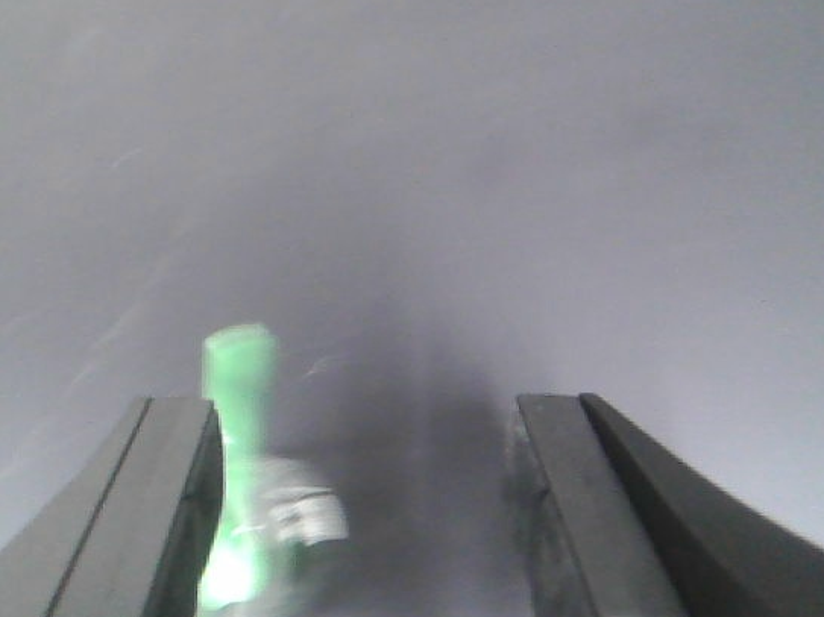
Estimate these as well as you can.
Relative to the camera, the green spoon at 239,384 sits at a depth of 22 cm.
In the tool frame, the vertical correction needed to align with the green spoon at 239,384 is 5 cm down.
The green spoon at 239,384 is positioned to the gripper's left.
